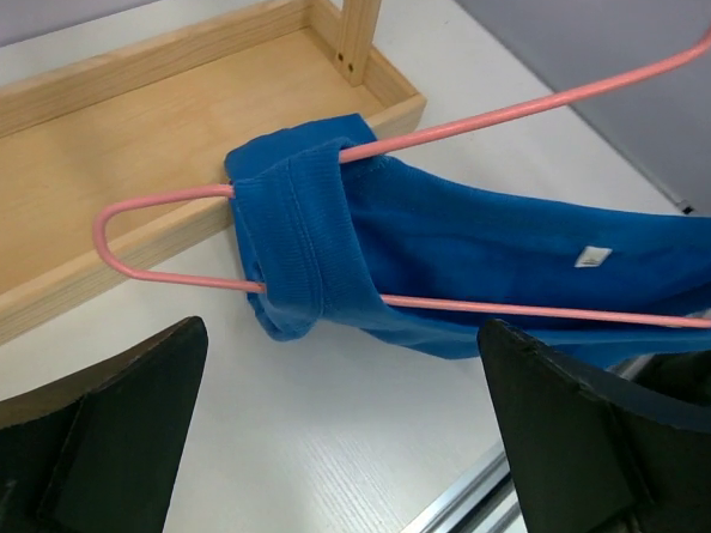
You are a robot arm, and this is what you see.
Of pixel (693,429) and pixel (660,244), the one with the larger depth is pixel (660,244).
Of pixel (236,520) and pixel (679,222), the one with the larger depth is pixel (236,520).
Of pixel (690,520) and pixel (83,379), the one with the larger depth is pixel (83,379).
Relative to the camera, pixel (189,382) sits at a depth of 13.6 cm.
From pixel (83,379) to pixel (693,429) it is 10.8 cm.
The vector from pixel (236,520) to pixel (189,382) has a length of 30.8 cm.
